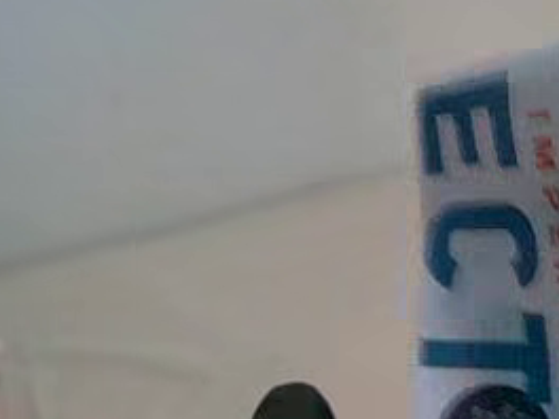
- Does pixel x=7, y=111 fall at a range of less than 61 centimeters from the camera? Reply YES or NO.
- NO.
- Find the difference in distance from the camera, pixel x=212, y=413 versus pixel x=297, y=398. Round it.
- 67 centimeters.
- Out of pixel x=479, y=219 and pixel x=5, y=87, which is closer in?
- Pixel x=479, y=219.
- How far off is pixel x=297, y=398 from pixel x=212, y=413? Round it.
- 69 centimeters.
- Under 42 centimeters from the camera, pixel x=56, y=386? Reply YES or NO.
- NO.
- How far back from the lens is pixel x=28, y=390? Round it.
- 85 centimeters.
